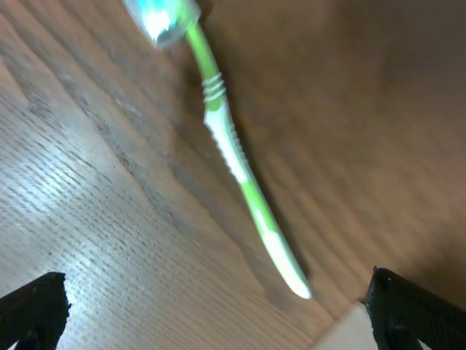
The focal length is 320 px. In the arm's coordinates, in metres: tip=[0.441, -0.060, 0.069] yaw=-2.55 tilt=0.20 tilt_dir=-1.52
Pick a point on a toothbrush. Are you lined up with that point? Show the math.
Toothbrush: at (166, 17)
Where the gripper would land: (195, 199)
Gap right in the picture ≈ -0.012 m
Gap up in the picture ≈ 0.085 m
Picture right, in the arm's axes = (cos(yaw), sin(yaw)) = (cos(-2.55), sin(-2.55)) = (-0.830, -0.558)
Picture up, in the arm's axes = (-sin(yaw), cos(yaw)) = (0.558, -0.830)
Move = gap right × picture right + gap up × picture up = -0.012 × (-0.830, -0.558) + 0.085 × (0.558, -0.830) = (0.057, -0.064) m
New position = tip + move = (0.441, -0.060) + (0.057, -0.064) = (0.498, -0.124) m
Distance to move = √(0.057² + (-0.064)²) = 0.086 m
Lined up (within 0.02 m)? 0.086 ≥ 0.02, so no
